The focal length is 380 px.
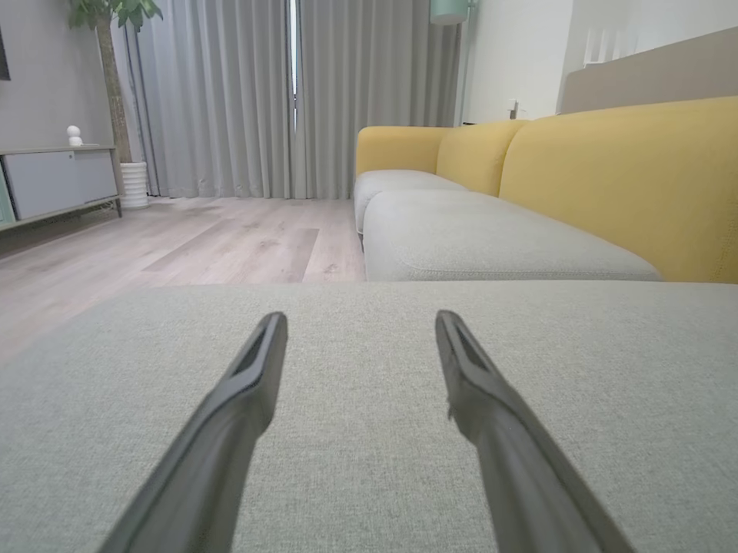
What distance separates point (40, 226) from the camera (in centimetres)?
232.3

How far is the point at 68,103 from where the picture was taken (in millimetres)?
2522

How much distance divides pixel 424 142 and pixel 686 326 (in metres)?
2.600

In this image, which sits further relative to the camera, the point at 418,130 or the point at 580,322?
the point at 418,130

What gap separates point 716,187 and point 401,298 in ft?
2.230

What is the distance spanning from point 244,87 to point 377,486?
12.718 ft

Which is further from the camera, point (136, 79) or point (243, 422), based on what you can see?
point (136, 79)

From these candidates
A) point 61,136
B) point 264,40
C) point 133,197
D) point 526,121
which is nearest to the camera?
point 526,121

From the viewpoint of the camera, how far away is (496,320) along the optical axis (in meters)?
0.378

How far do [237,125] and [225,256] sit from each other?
2.213 metres

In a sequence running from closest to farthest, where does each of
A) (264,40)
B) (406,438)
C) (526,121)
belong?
(406,438), (526,121), (264,40)

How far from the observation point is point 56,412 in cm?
24.7

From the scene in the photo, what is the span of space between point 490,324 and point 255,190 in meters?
3.682

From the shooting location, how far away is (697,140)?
740 mm

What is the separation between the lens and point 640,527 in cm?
18.5

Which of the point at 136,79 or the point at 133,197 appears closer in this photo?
the point at 133,197

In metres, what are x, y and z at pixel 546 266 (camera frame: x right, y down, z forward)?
(0.333, -0.019, 0.710)

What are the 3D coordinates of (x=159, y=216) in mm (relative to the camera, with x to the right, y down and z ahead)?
(-1554, -449, 2743)

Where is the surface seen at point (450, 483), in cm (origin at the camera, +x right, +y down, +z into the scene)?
(4.6, 11.6, 20.5)

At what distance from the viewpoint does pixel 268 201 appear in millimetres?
3519

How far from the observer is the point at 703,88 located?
1051 millimetres

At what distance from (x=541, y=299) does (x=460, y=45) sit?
11.913ft

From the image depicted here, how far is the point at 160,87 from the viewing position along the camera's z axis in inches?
132.87
